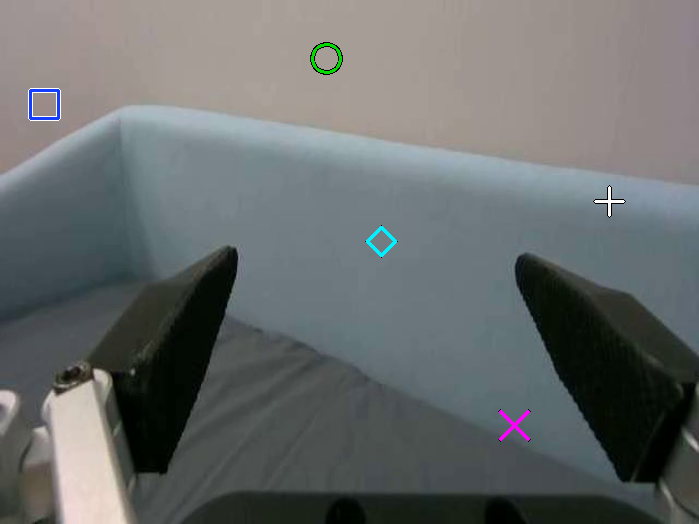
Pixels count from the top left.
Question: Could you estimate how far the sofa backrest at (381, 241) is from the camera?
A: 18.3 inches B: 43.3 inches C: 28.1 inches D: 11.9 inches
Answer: C

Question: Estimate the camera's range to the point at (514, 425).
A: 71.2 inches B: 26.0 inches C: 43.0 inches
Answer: B

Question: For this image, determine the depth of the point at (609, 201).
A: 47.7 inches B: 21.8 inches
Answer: B

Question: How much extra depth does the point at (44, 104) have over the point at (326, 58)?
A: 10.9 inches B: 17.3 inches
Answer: B

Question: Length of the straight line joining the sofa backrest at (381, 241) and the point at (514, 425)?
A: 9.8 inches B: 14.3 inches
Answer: B

